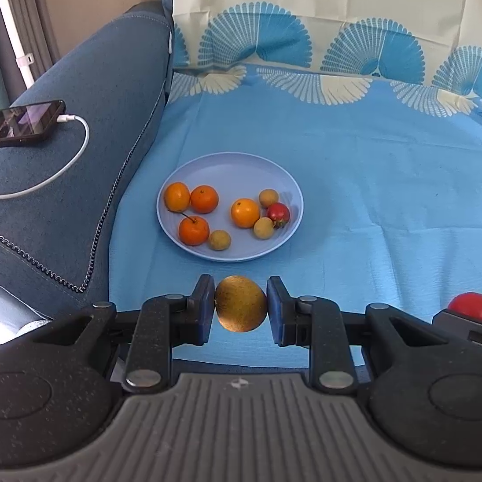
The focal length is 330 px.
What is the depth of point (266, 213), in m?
0.450
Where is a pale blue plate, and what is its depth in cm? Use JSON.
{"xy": [237, 174], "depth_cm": 49.7}
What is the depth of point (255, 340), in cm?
33.8
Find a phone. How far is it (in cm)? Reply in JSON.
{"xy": [30, 123], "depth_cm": 32.1}
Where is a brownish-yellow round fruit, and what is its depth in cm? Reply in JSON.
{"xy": [240, 299], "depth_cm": 13.0}
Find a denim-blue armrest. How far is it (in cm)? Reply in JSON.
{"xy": [27, 258], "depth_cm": 26.0}
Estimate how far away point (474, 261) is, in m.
0.391
